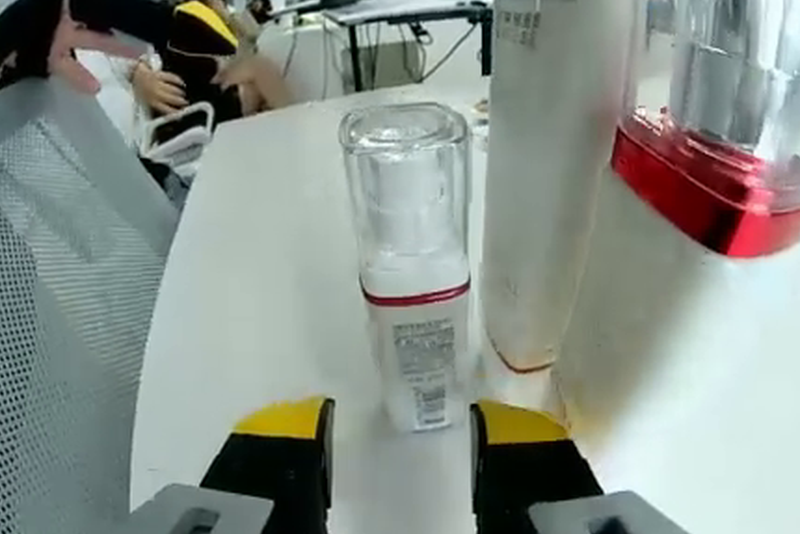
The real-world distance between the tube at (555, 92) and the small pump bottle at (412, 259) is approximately 5.0 centimeters.
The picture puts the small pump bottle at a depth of 9.0 centimeters.
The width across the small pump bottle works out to 2.8 centimeters.
